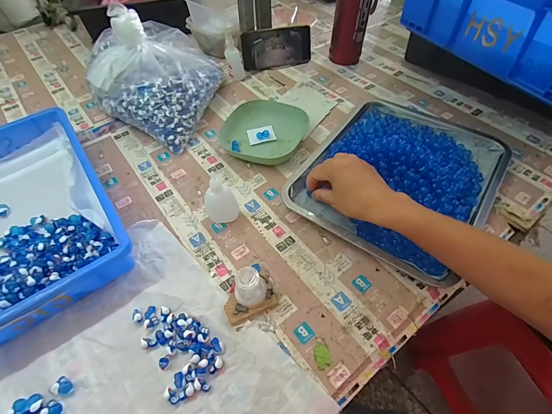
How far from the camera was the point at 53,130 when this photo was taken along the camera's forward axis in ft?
1.787

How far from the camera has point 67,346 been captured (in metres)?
0.354

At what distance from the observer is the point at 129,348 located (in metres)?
0.348

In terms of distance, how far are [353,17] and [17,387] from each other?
80.1 centimetres

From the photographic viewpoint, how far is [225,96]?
64.7 cm

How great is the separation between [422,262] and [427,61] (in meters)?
0.531

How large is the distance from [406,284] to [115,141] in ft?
1.798

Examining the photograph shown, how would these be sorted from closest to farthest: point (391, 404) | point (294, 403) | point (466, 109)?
point (294, 403), point (466, 109), point (391, 404)

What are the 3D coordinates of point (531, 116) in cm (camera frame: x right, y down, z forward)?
(48.4, -17.1, 57.7)

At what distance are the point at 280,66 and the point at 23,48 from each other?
683 mm

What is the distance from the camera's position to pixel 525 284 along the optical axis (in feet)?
0.986

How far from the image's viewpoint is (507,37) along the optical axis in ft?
1.520

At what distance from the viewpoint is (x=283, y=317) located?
36.7 cm

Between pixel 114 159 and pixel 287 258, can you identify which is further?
pixel 114 159

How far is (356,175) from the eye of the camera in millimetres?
374

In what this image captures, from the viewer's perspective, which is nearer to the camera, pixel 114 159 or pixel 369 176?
pixel 369 176

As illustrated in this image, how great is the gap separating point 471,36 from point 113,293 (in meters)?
0.677

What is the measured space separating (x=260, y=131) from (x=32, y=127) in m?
0.399

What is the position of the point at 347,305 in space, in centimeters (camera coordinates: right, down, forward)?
(8.8, 12.0, 37.2)

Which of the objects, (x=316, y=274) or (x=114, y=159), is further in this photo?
(x=114, y=159)

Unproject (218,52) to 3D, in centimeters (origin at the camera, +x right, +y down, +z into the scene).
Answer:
(-13.8, -36.7, 72.7)

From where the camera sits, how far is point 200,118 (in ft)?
1.883

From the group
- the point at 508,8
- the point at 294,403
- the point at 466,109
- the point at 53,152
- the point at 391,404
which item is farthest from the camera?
the point at 391,404
